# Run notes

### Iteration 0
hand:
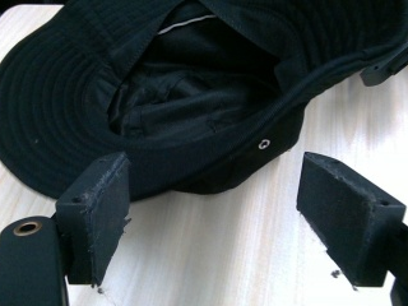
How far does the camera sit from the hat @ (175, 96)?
0.30 m, roughly.
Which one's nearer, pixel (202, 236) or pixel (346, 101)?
Pixel (202, 236) is closer.
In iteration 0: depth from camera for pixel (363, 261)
Around 0.08 m.

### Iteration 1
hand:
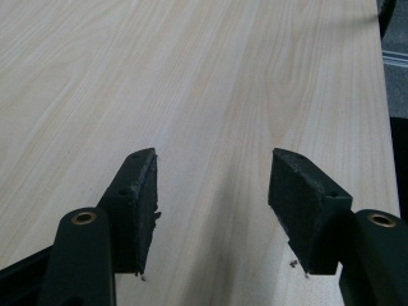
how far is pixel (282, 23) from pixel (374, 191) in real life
approx 0.17 m

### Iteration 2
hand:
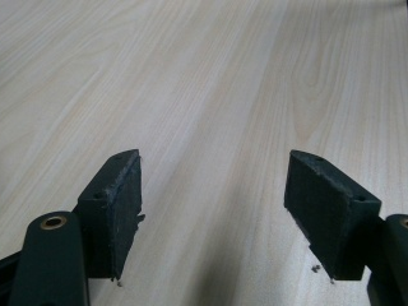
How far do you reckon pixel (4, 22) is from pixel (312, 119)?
About 0.29 m, straight-line.
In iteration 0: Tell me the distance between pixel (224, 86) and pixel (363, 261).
It comes to 0.25 m.
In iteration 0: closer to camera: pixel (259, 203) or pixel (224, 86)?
pixel (259, 203)
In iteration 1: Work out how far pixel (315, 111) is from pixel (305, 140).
approx 0.03 m
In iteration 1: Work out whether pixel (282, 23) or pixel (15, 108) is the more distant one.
Pixel (282, 23), it's more distant.
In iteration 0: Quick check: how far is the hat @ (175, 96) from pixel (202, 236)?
I'd say 0.15 m.
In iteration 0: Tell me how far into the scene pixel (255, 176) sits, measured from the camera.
Around 0.25 m.
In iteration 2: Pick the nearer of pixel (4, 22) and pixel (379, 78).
Pixel (379, 78), by the look of it.
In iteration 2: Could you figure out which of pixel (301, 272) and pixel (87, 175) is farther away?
I'd go with pixel (87, 175).
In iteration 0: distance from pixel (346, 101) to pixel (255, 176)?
About 0.13 m.
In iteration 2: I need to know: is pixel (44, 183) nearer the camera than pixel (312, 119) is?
yep
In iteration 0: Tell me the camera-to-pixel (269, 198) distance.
Roughly 0.24 m from the viewpoint.
